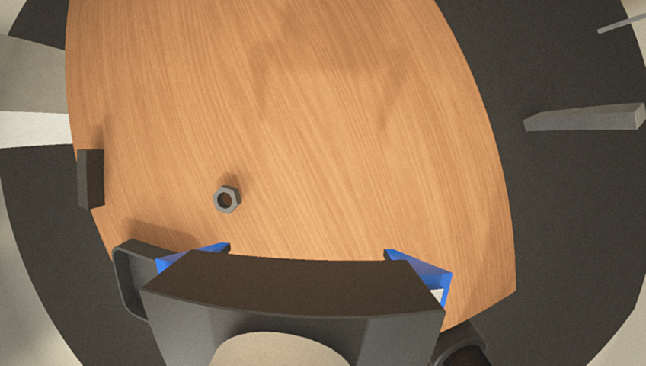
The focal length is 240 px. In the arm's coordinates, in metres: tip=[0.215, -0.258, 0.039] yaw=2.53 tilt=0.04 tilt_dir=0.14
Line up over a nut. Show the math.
Nut: at (220, 201)
Where the gripper would land: (314, 214)
Gap right in the image ≈ -0.098 m
Gap up in the image ≈ 0.011 m
Image right, in the arm's axes = (cos(yaw), sin(yaw)) = (cos(2.53), sin(2.53)) = (-0.819, 0.574)
Image up, in the arm's axes = (-sin(yaw), cos(yaw)) = (-0.574, -0.819)
Move = gap right × image right + gap up × image up = -0.098 × (-0.819, 0.574) + 0.011 × (-0.574, -0.819) = (0.074, -0.065) m
New position = tip + move = (0.215, -0.258) + (0.074, -0.065) = (0.289, -0.323) m
Distance to move = √(0.074² + (-0.065)²) = 0.098 m
Lined up before the move (within 0.02 m)? 0.098 ≥ 0.02, so no
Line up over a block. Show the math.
Block: at (91, 178)
Where the gripper would land: (314, 214)
Gap right in the image ≈ -0.302 m
Gap up in the image ≈ 0.033 m
Image right, in the arm's axes = (cos(yaw), sin(yaw)) = (cos(2.53), sin(2.53)) = (-0.819, 0.574)
Image up, in the arm's axes = (-sin(yaw), cos(yaw)) = (-0.574, -0.819)
Move = gap right × image right + gap up × image up = -0.302 × (-0.819, 0.574) + 0.033 × (-0.574, -0.819) = (0.228, -0.200) m
New position = tip + move = (0.215, -0.258) + (0.228, -0.200) = (0.443, -0.458) m
Distance to move = √(0.228² + (-0.200)²) = 0.303 m
Lined up before the move (within 0.02 m)? 0.303 ≥ 0.02, so no
